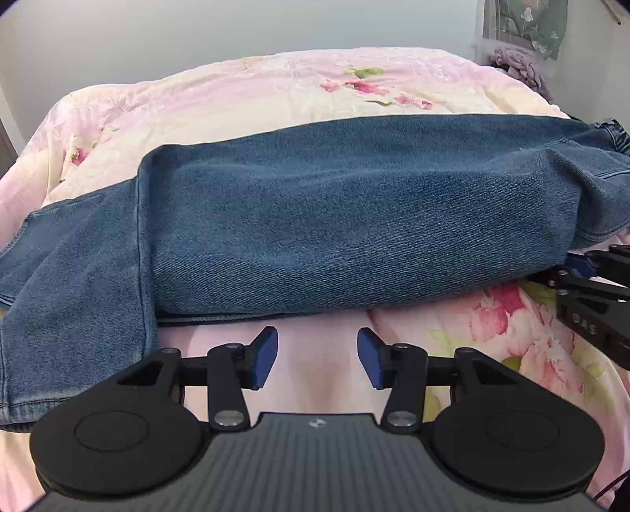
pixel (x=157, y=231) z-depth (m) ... 0.20
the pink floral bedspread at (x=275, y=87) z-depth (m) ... 0.44
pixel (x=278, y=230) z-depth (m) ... 0.19
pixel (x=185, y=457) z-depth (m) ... 0.04
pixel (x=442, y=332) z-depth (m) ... 0.16
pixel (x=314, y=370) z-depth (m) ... 0.16
